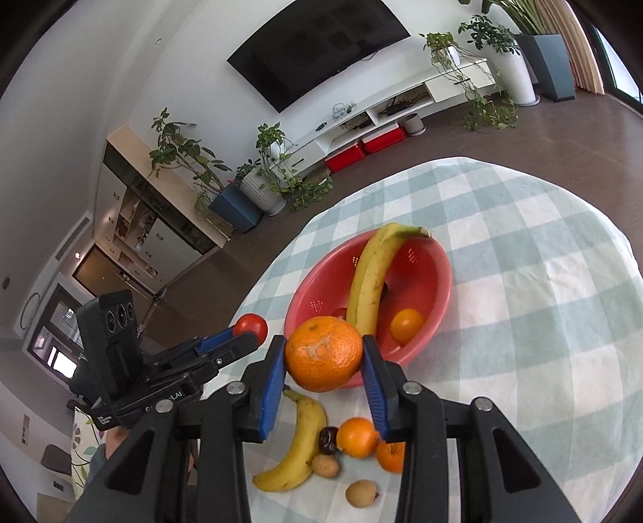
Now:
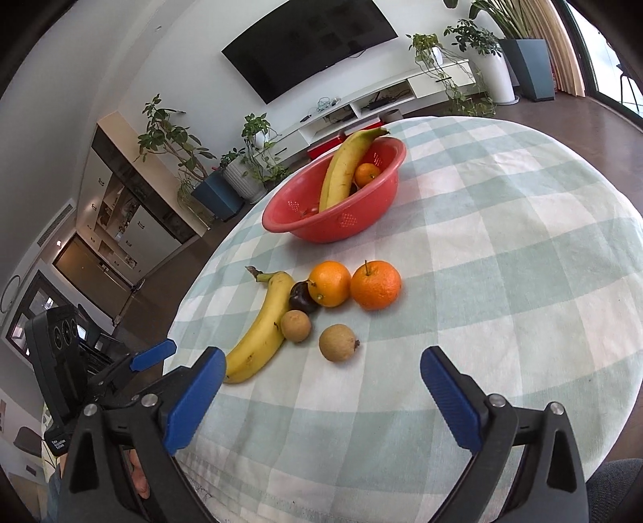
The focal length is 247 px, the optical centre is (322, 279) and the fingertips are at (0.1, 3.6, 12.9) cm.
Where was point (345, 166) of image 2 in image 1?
[375, 276]
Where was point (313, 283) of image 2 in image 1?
[341, 441]
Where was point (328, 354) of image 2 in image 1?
[353, 503]
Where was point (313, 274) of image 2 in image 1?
[342, 433]
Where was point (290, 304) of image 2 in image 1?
[319, 447]
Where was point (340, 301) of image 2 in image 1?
[367, 454]
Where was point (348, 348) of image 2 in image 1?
[369, 501]
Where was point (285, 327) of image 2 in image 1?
[316, 469]
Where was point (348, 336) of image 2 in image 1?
[370, 495]
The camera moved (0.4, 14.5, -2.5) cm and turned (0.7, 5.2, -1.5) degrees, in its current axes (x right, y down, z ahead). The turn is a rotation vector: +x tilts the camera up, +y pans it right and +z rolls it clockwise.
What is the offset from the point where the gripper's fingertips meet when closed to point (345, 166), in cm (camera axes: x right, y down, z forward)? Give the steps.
Match in image 1: (375, 276)
Lens distortion: too large to triangulate
Depth ≈ 29.0 cm
Right of the camera ≈ 2.8 cm
Down from the camera ≈ -14.4 cm
From the fingertips = (right, down, depth) − fingertips = (2.8, -14.4, 29.0) − (0.1, 3.6, 12.9) = (2.7, -18.0, 16.1) cm
Is that point where the fingertips would close? no
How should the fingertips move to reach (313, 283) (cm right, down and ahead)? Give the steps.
Match in image 1: (341, 441)
Lens distortion: too large to triangulate
Depth ≈ 19.9 cm
Right of the camera = (x − centre x) × depth ÷ focal length = (313 − 322) × 19.9 ÷ 247 = -0.7 cm
Down from the camera = (y − centre y) × depth ÷ focal length = (283 − 279) × 19.9 ÷ 247 = 0.3 cm
From the fingertips = (right, down, depth) − fingertips = (-0.7, 0.3, 19.9) − (0.1, 3.6, 12.9) = (-0.8, -3.3, 7.0) cm
Is that point where the fingertips would close? no
